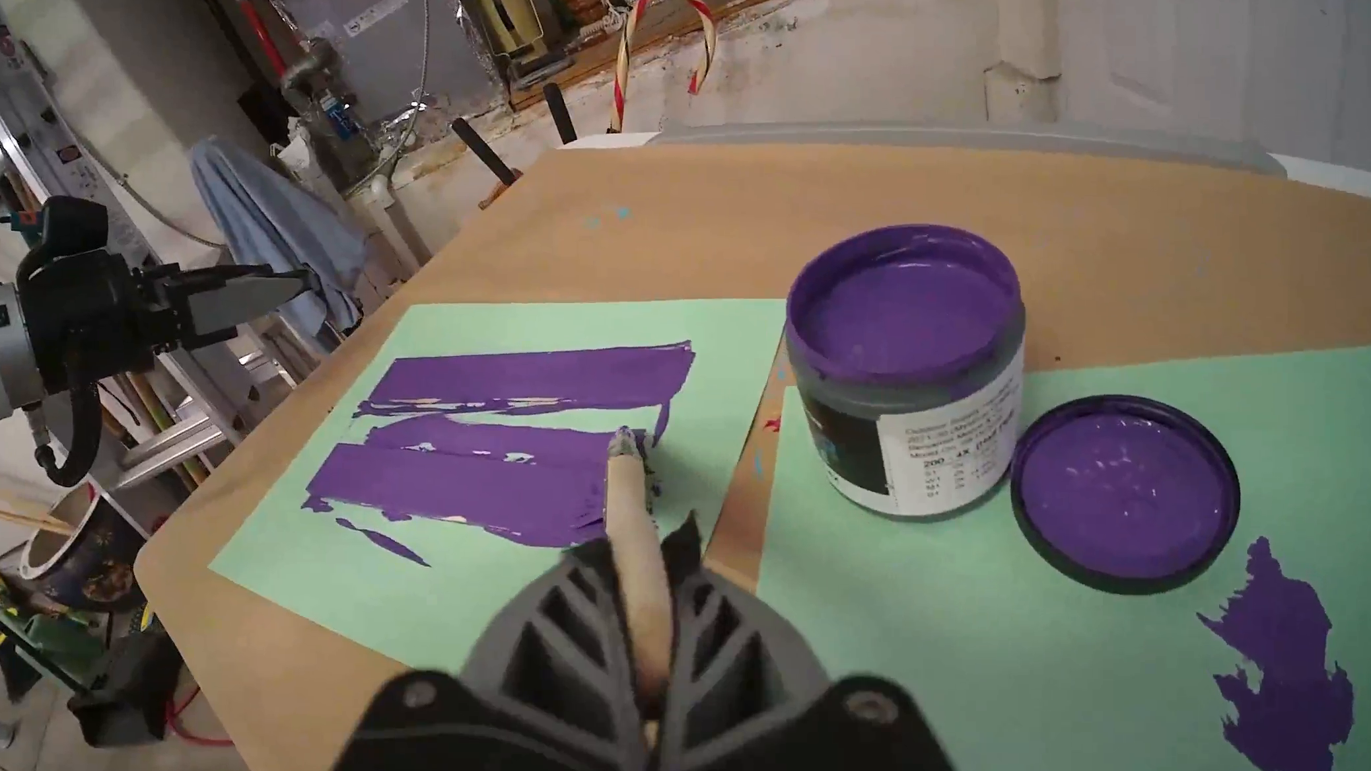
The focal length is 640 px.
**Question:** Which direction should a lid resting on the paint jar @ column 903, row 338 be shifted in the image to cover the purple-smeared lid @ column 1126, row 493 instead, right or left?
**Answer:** right

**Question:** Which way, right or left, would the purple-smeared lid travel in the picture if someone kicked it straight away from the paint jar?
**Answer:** right

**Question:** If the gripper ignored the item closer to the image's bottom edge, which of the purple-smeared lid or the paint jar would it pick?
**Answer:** the paint jar

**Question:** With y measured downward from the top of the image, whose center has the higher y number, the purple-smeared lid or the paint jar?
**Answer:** the purple-smeared lid

